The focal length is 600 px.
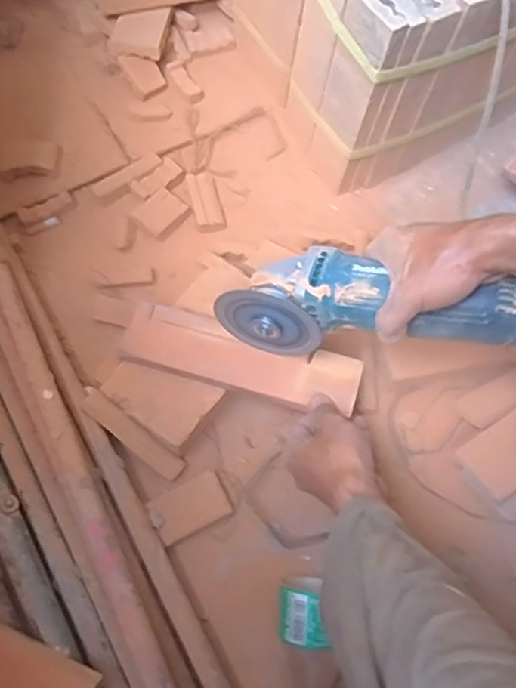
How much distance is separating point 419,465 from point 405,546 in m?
0.25

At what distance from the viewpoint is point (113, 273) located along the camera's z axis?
0.67 meters

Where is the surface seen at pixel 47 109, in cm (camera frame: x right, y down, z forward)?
(-26.4, -29.4, 74.6)

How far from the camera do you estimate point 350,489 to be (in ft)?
1.47

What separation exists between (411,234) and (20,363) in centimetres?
37.7

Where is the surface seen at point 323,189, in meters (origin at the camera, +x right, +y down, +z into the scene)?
(0.081, -0.191, 0.745)

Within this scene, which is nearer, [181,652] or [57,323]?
[181,652]

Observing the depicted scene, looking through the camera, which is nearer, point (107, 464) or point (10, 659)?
point (10, 659)

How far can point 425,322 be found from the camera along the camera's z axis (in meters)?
0.49

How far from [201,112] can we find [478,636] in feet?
2.17

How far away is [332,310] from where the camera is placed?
1.714 feet

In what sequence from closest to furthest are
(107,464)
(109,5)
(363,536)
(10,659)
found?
1. (363,536)
2. (10,659)
3. (107,464)
4. (109,5)

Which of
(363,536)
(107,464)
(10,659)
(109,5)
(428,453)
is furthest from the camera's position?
(109,5)

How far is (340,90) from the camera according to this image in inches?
24.44

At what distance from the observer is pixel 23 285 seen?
62.4cm

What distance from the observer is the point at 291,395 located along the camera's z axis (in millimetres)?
574

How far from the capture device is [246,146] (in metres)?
0.76

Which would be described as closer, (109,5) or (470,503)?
(470,503)

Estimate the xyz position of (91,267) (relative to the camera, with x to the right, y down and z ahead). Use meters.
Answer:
(-0.187, -0.086, 0.672)

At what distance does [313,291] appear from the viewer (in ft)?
1.69

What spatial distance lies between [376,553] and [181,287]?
0.40 m

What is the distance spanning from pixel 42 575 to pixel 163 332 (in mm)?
242

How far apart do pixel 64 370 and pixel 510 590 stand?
48.2 cm
